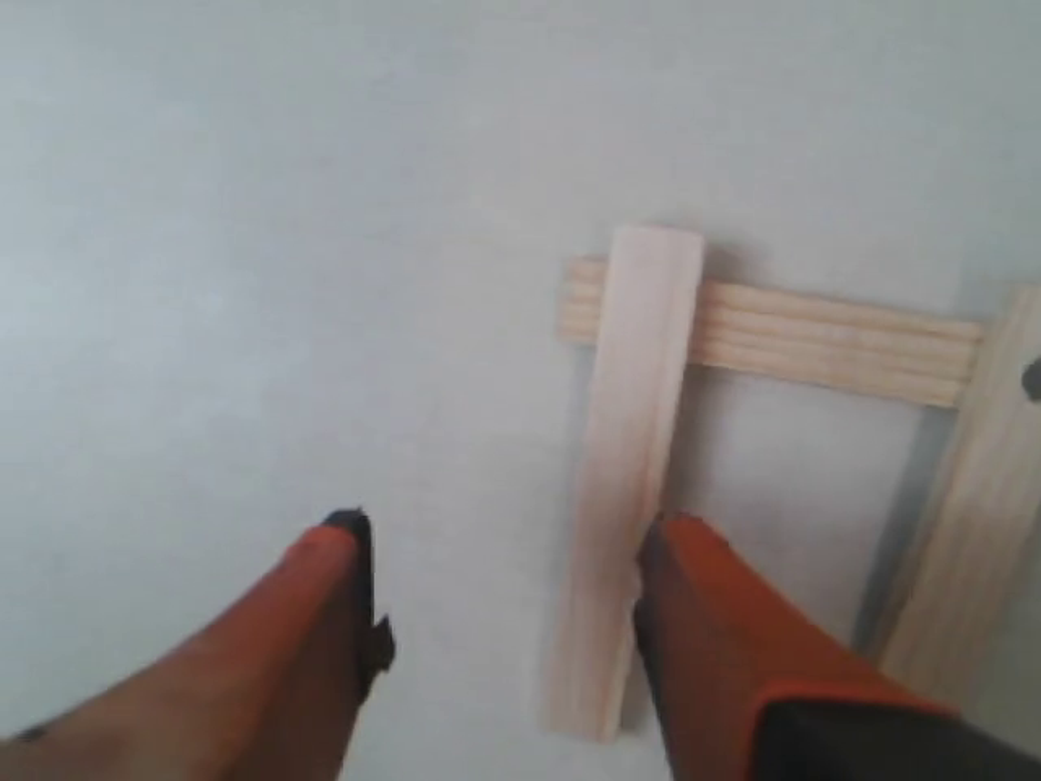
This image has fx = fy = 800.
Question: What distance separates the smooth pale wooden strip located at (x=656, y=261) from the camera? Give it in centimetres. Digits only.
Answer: 15.1

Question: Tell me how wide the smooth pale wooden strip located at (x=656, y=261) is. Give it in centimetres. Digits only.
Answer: 1.6

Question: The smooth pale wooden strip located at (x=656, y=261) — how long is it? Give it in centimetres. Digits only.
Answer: 10.3

